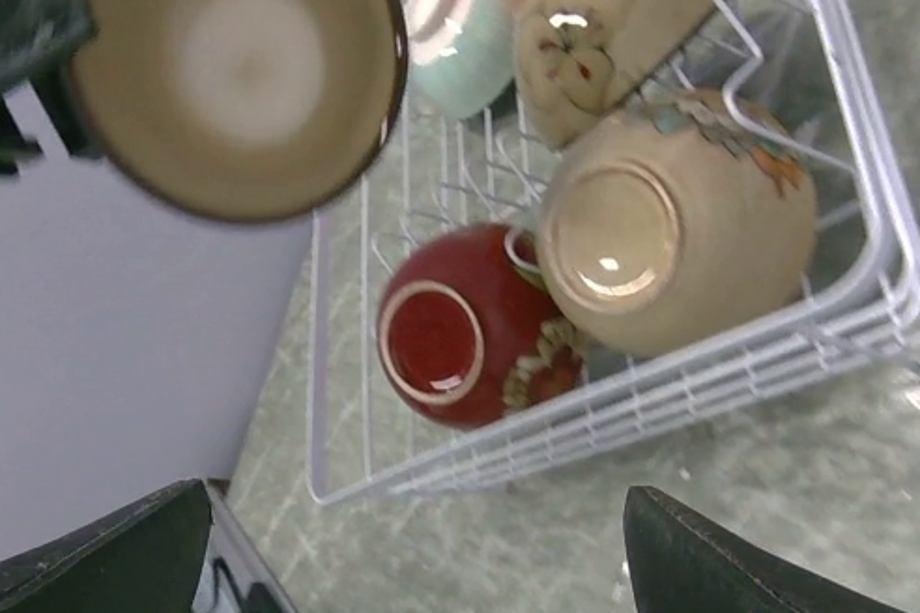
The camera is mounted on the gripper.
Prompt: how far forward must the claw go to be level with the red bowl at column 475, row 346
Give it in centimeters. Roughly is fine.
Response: 16 cm

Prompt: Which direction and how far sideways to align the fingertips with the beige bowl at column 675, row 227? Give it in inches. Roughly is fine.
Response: 3 in to the right

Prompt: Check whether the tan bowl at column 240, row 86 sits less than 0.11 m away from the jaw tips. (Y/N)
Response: N

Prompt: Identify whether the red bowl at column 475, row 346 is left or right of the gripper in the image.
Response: right

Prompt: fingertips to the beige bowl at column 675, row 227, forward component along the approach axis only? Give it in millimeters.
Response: 137 mm

